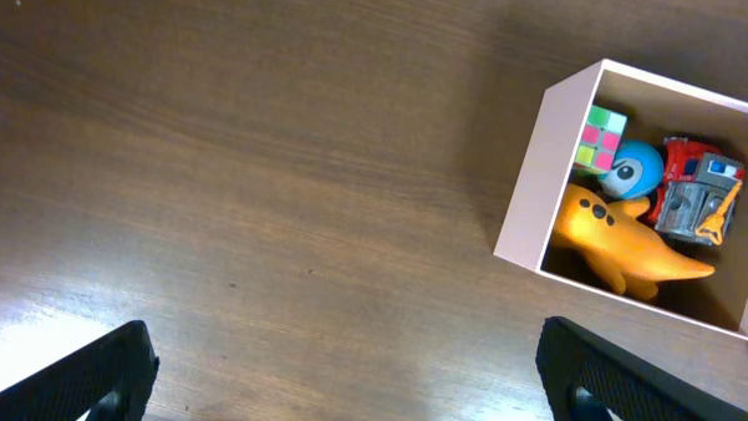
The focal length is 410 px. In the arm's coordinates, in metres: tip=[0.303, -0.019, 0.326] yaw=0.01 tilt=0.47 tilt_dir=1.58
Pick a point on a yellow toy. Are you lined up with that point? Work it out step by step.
Yellow toy: pixel (632, 260)
Spot straight below the gripper: (350, 235)
Offset right in the picture ≈ 0.258 m
Offset up in the picture ≈ -0.017 m
Picture right, in the arm's axes = (cos(yaw), sin(yaw)) = (cos(0.01), sin(0.01)) = (1.000, 0.010)
Picture up, in the arm's axes = (-sin(yaw), cos(yaw)) = (-0.010, 1.000)
Move = offset right · picture right + offset up · picture up = 0.258 · (1.000, 0.010) + (-0.017) · (-0.010, 1.000) = (0.258, -0.014) m
New position = tip + move = (0.303, -0.019) + (0.258, -0.014) = (0.561, -0.033) m
Distance to move = √(0.258² + (-0.014)²) = 0.258 m
Lined up (within 0.02 m)? 0.258 ≥ 0.02, so no
